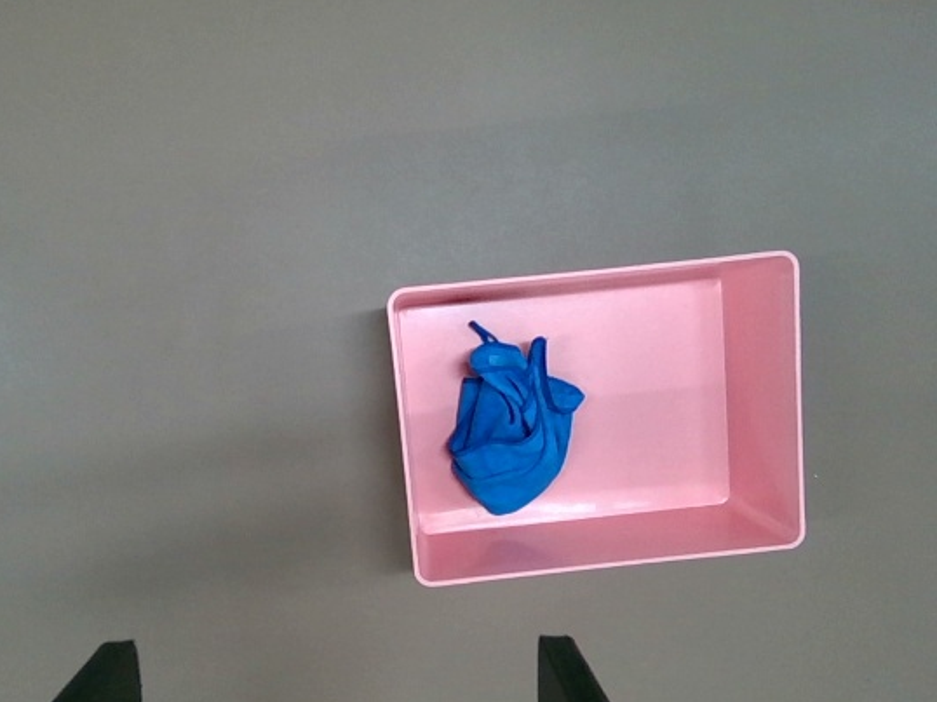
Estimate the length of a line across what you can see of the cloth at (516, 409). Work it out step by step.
Real span ≈ 15.7 cm
Edge pixels: (497, 514), (529, 345)
Apparent span = √((529 − 497)² + (514 − 345)²) = 172 px
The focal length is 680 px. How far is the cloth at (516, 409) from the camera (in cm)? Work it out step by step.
Depth = focal length × real span ÷ apparent span = 680 × 15.7 ÷ 172 = 62.1 cm
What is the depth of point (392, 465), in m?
0.630
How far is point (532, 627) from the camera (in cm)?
65.2
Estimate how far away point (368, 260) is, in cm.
60.4
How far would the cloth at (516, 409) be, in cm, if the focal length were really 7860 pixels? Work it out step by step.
Depth = focal length × real span ÷ apparent span = 7860 × 15.7 ÷ 172 = 717.5 cm
